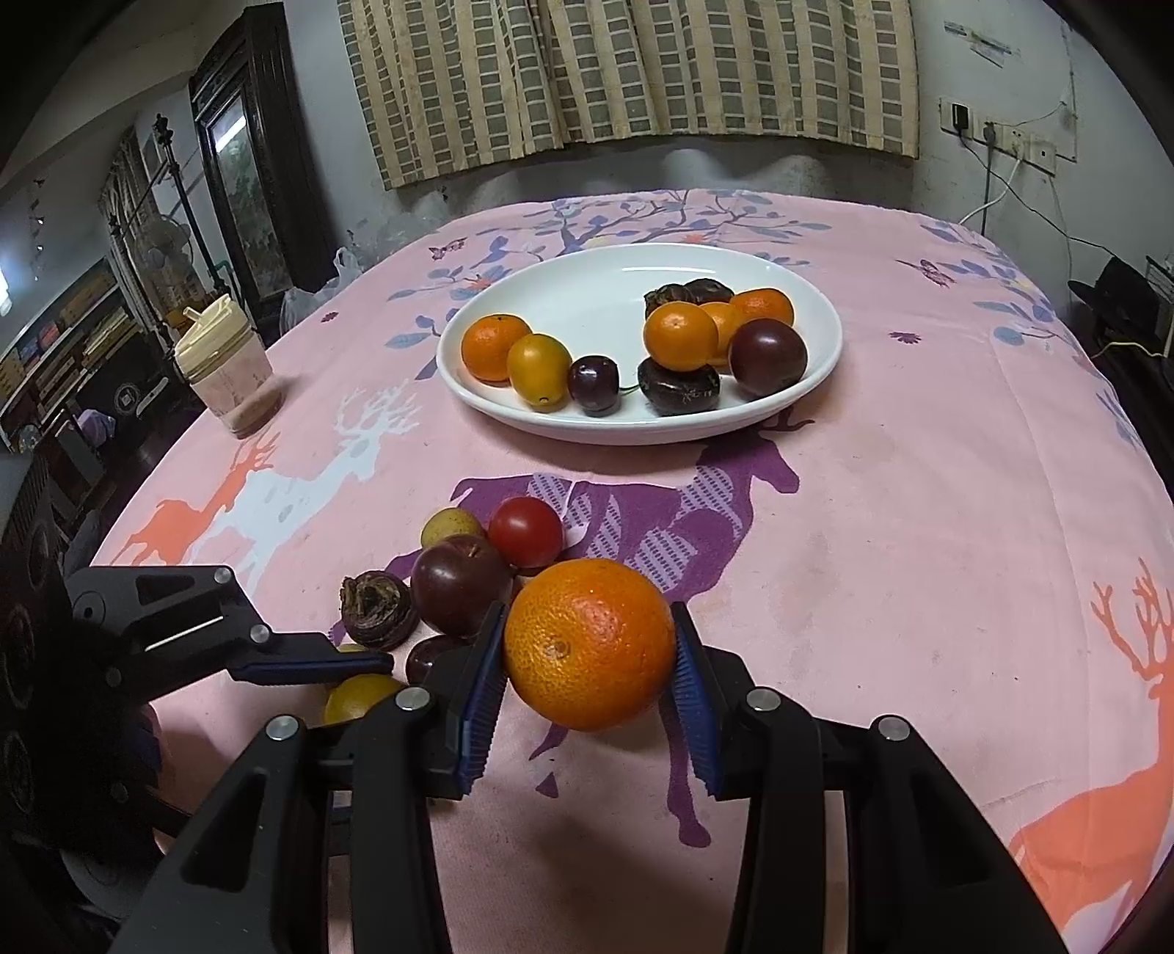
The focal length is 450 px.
If a gradient fades the image to black at its bottom edge, which of the orange @ (588, 627) or the dark cherry @ (768, 352) would be dimmed more? The orange
Suppose I flip the picture like a mirror. Where does the red tomato @ (523, 528) land relative to the dark cherry @ (768, 352): right or left? Right
If a tool sweeps the dark cherry @ (768, 352) rightward in the camera image, does the dark cherry @ (768, 352) get closer to the red tomato @ (523, 528)? No
